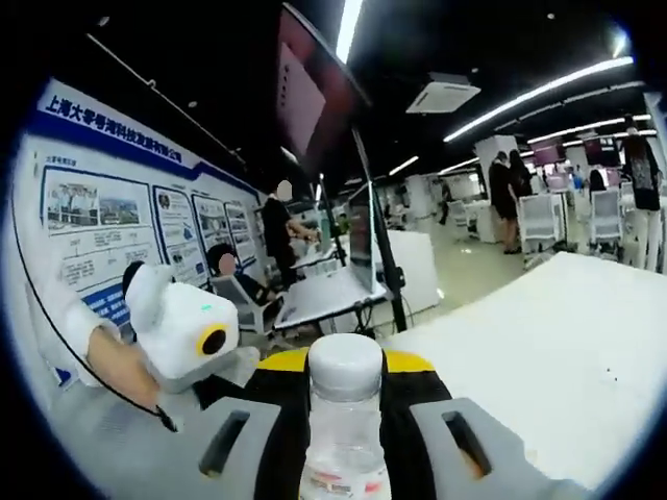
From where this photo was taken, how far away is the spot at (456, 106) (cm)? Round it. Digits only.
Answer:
262
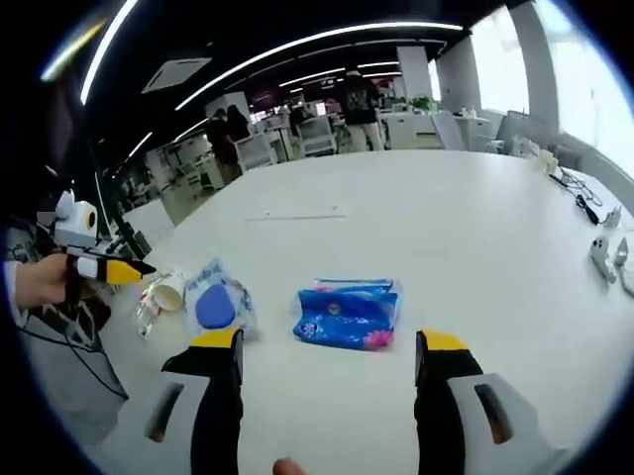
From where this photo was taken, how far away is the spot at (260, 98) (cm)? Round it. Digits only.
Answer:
278
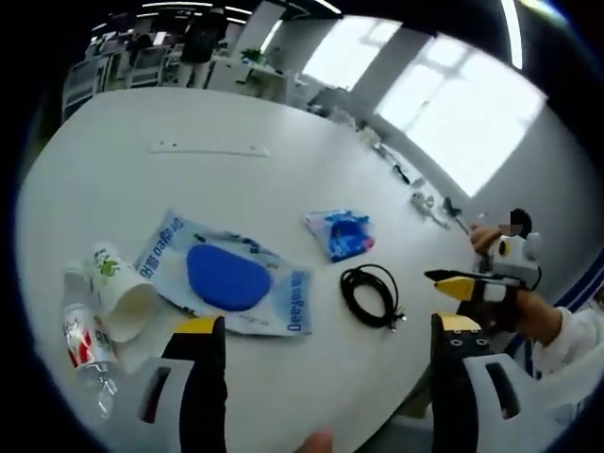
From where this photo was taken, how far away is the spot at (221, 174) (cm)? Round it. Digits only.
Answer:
34
